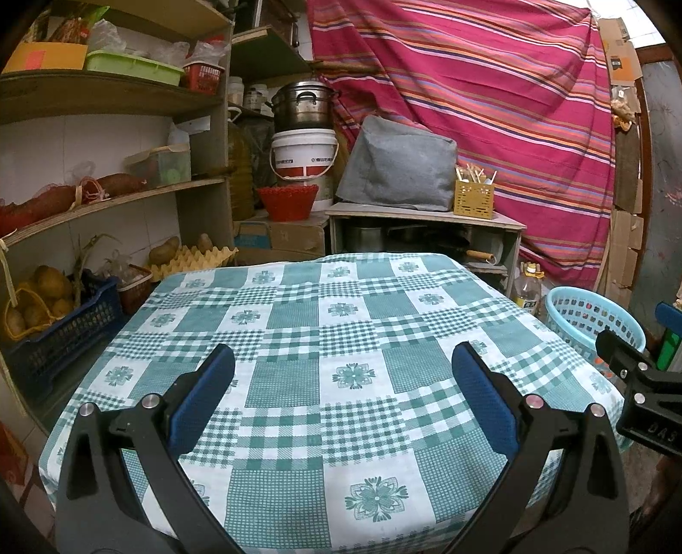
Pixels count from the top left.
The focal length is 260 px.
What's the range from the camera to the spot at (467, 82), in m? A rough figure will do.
0.93 m, roughly.
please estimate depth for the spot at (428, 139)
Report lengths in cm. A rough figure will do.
It's about 88 cm away.
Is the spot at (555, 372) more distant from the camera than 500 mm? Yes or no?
No.
